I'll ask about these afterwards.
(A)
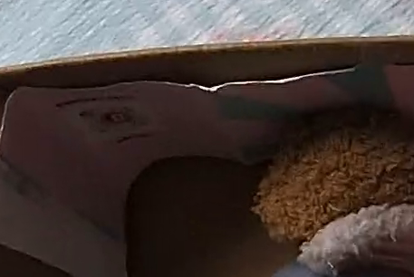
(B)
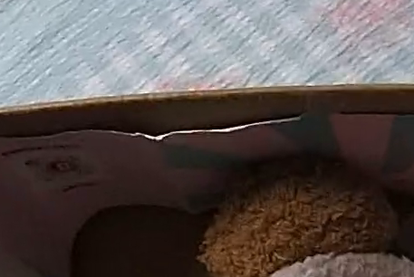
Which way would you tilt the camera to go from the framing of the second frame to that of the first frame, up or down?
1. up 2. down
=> 2.
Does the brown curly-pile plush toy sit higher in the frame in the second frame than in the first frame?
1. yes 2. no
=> 2.
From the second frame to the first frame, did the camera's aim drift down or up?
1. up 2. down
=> 2.
